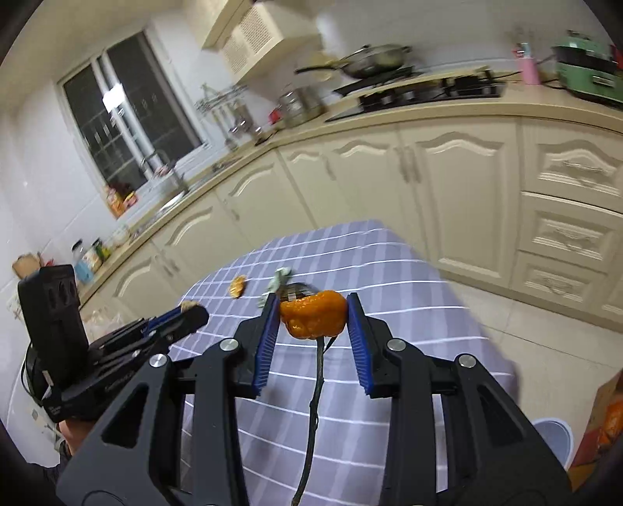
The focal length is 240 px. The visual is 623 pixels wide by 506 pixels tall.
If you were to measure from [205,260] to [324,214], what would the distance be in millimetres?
733

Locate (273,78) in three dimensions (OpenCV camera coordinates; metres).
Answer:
(-0.328, -1.339, 1.648)

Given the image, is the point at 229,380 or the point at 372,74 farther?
the point at 372,74

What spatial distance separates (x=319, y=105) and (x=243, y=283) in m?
1.474

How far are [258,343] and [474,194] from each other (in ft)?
2.593

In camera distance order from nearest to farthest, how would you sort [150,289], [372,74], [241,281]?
[241,281] < [372,74] < [150,289]

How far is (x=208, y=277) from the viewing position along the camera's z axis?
477 millimetres

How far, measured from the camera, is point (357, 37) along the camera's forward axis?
0.981 metres

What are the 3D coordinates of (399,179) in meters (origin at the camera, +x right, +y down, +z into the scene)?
(0.324, -0.228, 0.841)

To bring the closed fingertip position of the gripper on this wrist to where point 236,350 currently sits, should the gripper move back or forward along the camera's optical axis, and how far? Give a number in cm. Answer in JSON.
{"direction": "back", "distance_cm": 5.6}

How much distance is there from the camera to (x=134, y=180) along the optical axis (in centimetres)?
138.3

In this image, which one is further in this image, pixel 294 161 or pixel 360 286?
pixel 294 161

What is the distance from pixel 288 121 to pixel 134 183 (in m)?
1.224

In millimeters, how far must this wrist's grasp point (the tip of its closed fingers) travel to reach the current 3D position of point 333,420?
126

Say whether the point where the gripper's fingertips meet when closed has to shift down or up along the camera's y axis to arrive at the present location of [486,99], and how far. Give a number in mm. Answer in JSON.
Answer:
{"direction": "up", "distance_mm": 416}

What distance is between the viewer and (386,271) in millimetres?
279

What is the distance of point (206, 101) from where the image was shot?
1.487 m

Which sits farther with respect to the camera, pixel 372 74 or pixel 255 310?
pixel 372 74

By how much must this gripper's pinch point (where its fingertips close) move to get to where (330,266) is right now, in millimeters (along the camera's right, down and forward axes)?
(23, 0, 208)

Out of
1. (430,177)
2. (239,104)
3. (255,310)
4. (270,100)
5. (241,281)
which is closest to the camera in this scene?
(255,310)

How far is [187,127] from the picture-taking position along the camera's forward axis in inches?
59.84

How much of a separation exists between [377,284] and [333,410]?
149 millimetres

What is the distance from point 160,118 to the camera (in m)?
1.377

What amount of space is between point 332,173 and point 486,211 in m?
0.711

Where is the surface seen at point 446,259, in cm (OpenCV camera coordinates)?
(57.1, 8.2, 91.9)

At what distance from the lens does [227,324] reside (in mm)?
330

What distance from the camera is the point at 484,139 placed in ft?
1.616
